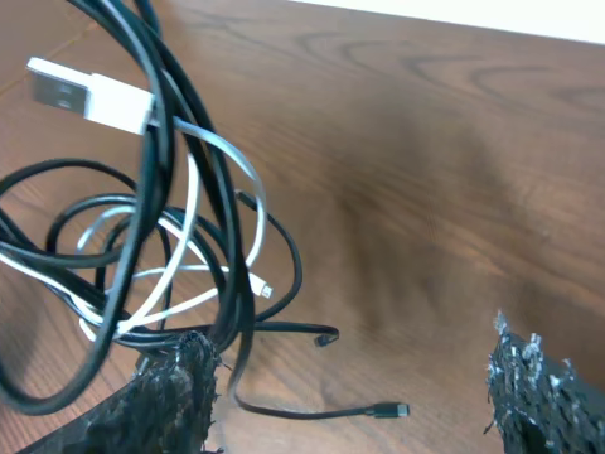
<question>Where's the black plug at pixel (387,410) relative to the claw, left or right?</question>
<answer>Right.</answer>
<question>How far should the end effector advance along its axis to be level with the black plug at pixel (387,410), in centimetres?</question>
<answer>Approx. 15.6cm.</answer>
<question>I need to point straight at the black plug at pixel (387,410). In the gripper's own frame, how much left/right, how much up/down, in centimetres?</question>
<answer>3.4cm to the right, then 19.1cm down.</answer>
